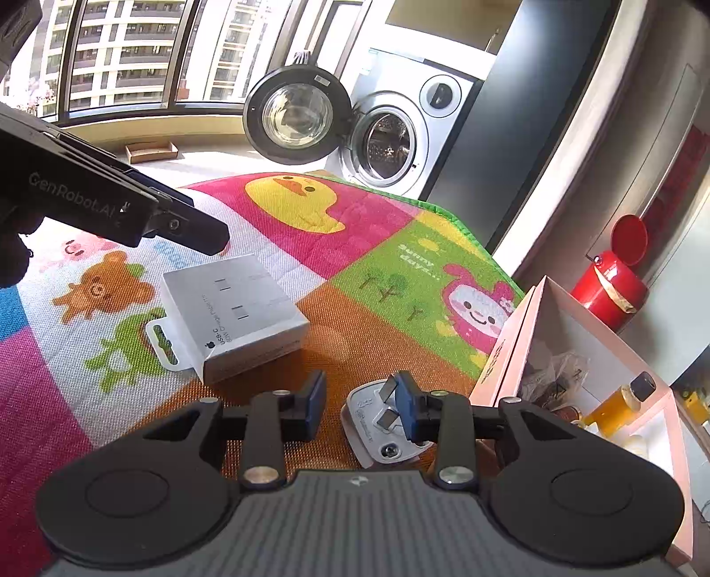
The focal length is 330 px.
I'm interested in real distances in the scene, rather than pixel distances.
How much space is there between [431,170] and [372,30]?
0.844 m

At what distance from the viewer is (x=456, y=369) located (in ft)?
0.779

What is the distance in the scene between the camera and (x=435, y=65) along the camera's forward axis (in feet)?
3.459

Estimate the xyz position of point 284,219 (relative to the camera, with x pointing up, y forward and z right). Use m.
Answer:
(0.077, 0.306, -0.072)

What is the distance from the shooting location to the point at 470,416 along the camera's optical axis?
8.1cm

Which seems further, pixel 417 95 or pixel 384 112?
pixel 384 112

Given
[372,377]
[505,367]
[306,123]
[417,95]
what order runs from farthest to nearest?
[306,123] > [417,95] > [372,377] > [505,367]

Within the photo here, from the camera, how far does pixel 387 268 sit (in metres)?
0.308

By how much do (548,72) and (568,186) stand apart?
1.349 feet

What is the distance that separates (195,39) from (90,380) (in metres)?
2.181

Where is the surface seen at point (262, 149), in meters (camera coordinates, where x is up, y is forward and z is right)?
(0.709, 1.410, -0.461)

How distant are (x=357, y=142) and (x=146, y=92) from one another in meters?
1.393

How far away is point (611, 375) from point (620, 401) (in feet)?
0.235

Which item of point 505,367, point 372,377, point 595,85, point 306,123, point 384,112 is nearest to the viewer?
point 505,367

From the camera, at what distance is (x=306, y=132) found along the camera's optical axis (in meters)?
1.472

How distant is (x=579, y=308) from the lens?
25.4 centimetres

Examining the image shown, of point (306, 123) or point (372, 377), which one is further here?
point (306, 123)

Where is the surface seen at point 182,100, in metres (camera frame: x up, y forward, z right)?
(1.258, 1.594, -1.117)

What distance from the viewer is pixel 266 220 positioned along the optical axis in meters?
0.293

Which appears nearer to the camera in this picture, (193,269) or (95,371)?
(95,371)

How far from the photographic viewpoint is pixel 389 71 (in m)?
1.193

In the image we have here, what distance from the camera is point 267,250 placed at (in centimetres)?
26.3

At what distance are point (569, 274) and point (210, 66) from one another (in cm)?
233.1
